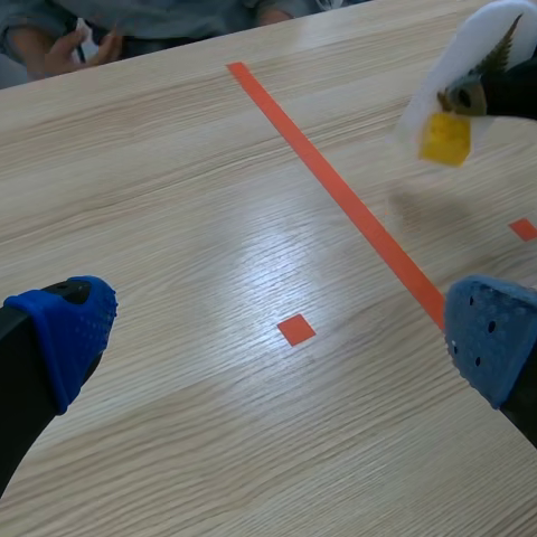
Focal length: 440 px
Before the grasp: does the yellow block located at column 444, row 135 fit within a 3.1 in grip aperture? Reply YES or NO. YES
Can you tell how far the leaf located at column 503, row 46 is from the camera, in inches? The leaf located at column 503, row 46 lies at roughly 11 in from the camera.
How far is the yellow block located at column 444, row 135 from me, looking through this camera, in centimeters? Along the camera's viewing axis, the yellow block located at column 444, row 135 is 33 cm out.
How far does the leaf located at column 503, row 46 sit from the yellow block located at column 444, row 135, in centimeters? The estimated distance from the leaf located at column 503, row 46 to the yellow block located at column 444, row 135 is 7 cm.
